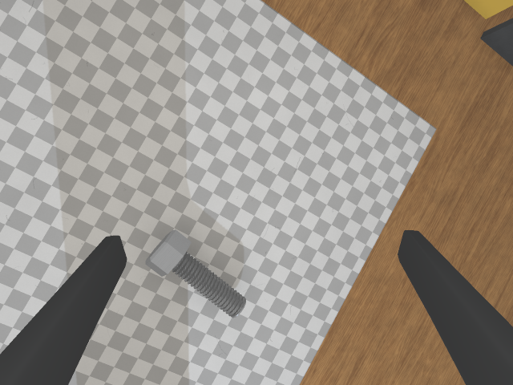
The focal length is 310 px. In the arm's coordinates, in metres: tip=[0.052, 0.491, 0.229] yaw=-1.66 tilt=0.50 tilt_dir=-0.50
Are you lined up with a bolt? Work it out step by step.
Bolt: pixel (194, 273)
Going straight down, the gripper lands at: (217, 199)
Error right in the image ≈ -0.017 m
Error up in the image ≈ -0.045 m
Image right, in the arm's axes = (cos(yaw), sin(yaw)) = (cos(-1.66), sin(-1.66)) = (-0.089, -0.996)
Image up, in the arm's axes = (-sin(yaw), cos(yaw)) = (0.996, -0.089)
Move = error right × image right + error up × image up = -0.017 × (-0.089, -0.996) + (-0.045) × (0.996, -0.089) = (-0.043, 0.021) m
New position = tip + move = (0.052, 0.491) + (-0.043, 0.021) = (0.009, 0.512) m
Distance to move = √((-0.043)² + 0.021²) = 0.048 m
Lined up (within 0.02 m)? 0.048 ≥ 0.02, so no
